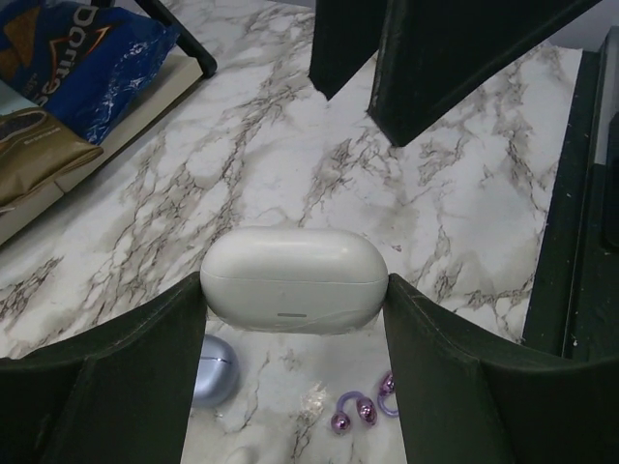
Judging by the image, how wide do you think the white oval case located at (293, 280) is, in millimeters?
Around 37 mm

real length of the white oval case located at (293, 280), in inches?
Around 2.5 in

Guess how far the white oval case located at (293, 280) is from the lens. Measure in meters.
Around 0.126 m

